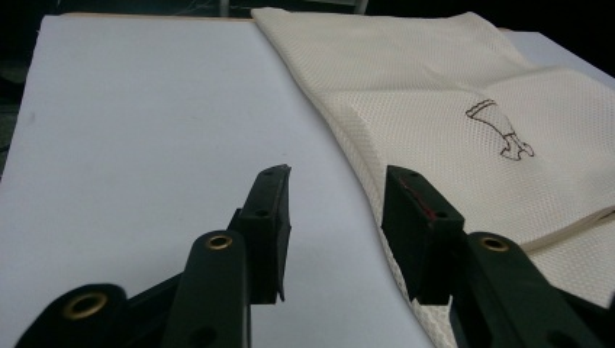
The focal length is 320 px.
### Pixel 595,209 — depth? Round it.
I'd estimate 27 cm.

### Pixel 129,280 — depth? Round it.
I'd estimate 17 cm.

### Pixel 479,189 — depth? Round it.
I'd estimate 27 cm.

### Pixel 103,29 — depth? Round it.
I'd estimate 32 cm.

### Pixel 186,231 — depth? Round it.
I'd estimate 19 cm.

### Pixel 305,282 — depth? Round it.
I'd estimate 19 cm.

